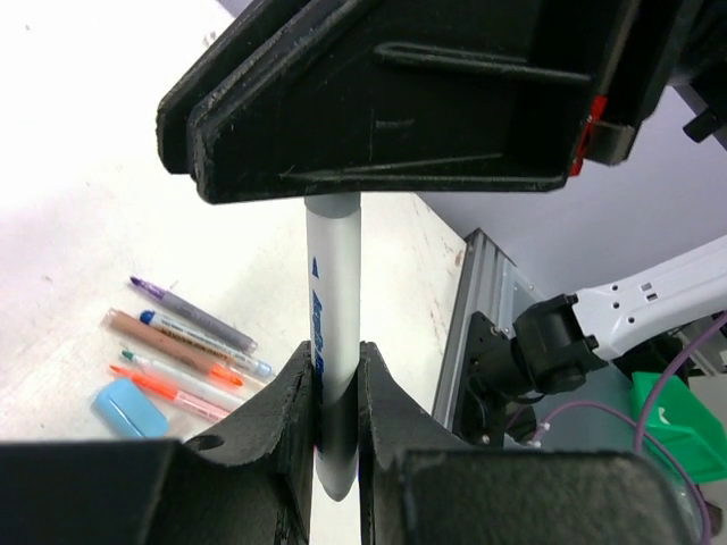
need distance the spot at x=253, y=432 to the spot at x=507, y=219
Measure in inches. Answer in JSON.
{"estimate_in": 28.0}
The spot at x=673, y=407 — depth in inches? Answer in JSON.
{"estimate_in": 30.7}
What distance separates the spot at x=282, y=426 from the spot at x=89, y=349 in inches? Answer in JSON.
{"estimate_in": 10.4}
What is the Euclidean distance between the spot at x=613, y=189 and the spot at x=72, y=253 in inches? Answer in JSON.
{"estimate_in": 26.7}
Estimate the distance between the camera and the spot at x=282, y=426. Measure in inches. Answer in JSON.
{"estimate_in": 3.2}
